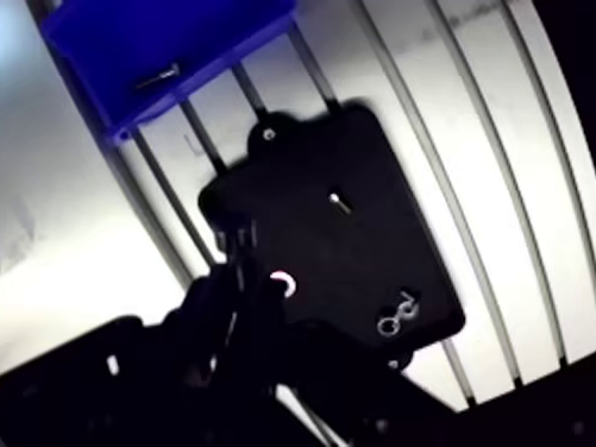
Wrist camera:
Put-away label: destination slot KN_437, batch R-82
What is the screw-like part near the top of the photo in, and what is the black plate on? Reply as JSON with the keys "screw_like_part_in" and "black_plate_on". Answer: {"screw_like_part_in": "blue bin", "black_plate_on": "pale grooved metal surface"}
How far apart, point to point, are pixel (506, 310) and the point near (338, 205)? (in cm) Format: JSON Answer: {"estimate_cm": 17.6}
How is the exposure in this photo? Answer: The contrast is harsh, with the pale surface very bright and the gripper and other dark parts almost lost in black.
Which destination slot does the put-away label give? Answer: Slot KN_437
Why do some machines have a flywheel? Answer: A flywheel stores rotational energy and helps keep the machine's speed steady.
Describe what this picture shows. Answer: A dark gripper reaches over a black plate with small metal parts on it, beside a blue bin holding a screw-like part, all on a pale, grooved metal surface.
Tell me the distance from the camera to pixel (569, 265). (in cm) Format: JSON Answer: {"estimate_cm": 34.3}
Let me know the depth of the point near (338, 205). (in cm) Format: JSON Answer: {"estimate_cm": 34.6}
